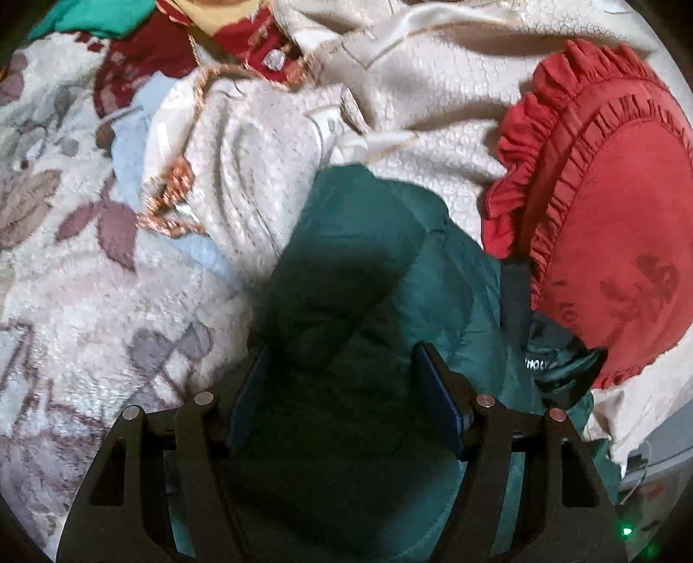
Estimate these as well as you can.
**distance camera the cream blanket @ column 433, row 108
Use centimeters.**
17.7

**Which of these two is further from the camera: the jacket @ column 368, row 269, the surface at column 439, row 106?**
surface at column 439, row 106

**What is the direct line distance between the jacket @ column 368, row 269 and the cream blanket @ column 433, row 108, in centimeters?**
16.5

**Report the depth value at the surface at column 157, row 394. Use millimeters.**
94

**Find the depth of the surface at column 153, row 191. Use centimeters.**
10.3

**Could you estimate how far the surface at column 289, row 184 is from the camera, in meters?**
0.134

